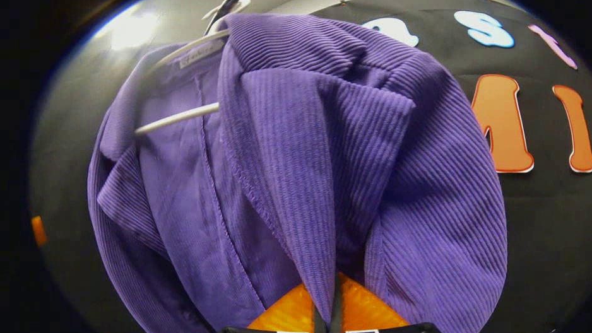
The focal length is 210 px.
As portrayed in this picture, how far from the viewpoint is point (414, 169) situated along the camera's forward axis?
0.356 ft

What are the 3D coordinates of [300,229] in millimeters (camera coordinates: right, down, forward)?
(2, 35, 93)

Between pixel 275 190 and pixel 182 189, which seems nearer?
pixel 275 190

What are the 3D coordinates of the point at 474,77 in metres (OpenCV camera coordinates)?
(0.479, -0.319, 0.350)

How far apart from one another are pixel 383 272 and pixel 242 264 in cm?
12.6

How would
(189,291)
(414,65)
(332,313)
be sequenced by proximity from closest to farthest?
1. (332,313)
2. (414,65)
3. (189,291)

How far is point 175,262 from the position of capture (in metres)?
0.166

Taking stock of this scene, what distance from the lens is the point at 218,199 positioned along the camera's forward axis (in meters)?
0.170

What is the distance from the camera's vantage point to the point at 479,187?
0.084m

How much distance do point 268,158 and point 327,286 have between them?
8.2 cm

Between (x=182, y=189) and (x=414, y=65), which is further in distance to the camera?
(x=182, y=189)

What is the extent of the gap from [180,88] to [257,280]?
0.805 ft

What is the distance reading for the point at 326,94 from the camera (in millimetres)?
108

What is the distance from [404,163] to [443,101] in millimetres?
57

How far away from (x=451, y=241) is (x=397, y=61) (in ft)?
0.453

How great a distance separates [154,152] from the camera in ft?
0.594

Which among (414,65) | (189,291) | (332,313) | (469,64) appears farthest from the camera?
(469,64)

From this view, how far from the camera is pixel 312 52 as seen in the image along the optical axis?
0.383ft

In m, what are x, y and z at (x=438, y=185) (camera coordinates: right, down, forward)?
(0.086, 0.011, 0.101)

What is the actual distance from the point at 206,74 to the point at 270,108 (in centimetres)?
14.3

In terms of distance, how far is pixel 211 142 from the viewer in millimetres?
173

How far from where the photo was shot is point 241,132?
114 mm

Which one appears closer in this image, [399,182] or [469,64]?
[399,182]
